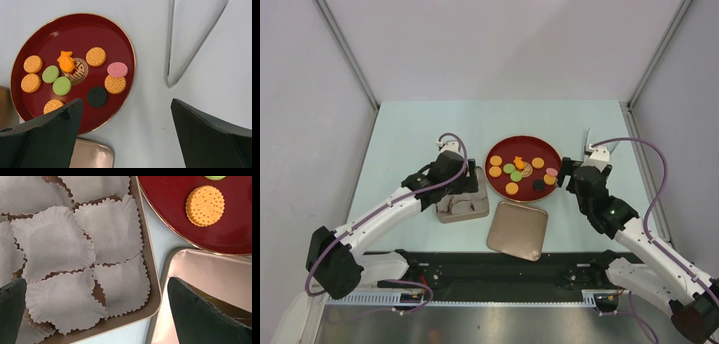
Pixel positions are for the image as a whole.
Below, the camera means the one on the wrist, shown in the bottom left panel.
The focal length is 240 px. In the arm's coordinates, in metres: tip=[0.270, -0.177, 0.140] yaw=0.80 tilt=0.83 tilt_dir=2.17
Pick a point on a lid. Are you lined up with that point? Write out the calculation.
Lid: at (222, 290)
Going straight down, the gripper lands at: (75, 264)
Gap right in the image ≈ 0.197 m
Gap up in the image ≈ -0.044 m
Image right, in the arm's axes = (cos(yaw), sin(yaw)) = (cos(0.80), sin(0.80)) = (0.697, 0.717)
Image up, in the arm's axes = (-sin(yaw), cos(yaw)) = (-0.717, 0.697)
Move = gap right × image right + gap up × image up = 0.197 × (0.697, 0.717) + (-0.044) × (-0.717, 0.697) = (0.169, 0.111) m
Goal = tip + move = (0.270, -0.177) + (0.169, 0.111) = (0.439, -0.066) m
Distance to move = √(0.169² + 0.111²) = 0.202 m
Lined up (within 0.02 m)? 0.202 ≥ 0.02, so no
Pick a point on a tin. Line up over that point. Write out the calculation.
Tin: at (150, 267)
Going straight down, the gripper lands at: (75, 264)
Gap right in the image ≈ 0.076 m
Gap up in the image ≈ -0.004 m
Image right, in the arm's axes = (cos(yaw), sin(yaw)) = (cos(0.80), sin(0.80)) = (0.697, 0.717)
Image up, in the arm's axes = (-sin(yaw), cos(yaw)) = (-0.717, 0.697)
Move = gap right × image right + gap up × image up = 0.076 × (0.697, 0.717) + (-0.004) × (-0.717, 0.697) = (0.056, 0.052) m
Goal = tip + move = (0.270, -0.177) + (0.056, 0.052) = (0.326, -0.125) m
Distance to move = √(0.056² + 0.052²) = 0.076 m
Already lined up (within 0.02 m)? 0.076 ≥ 0.02, so no
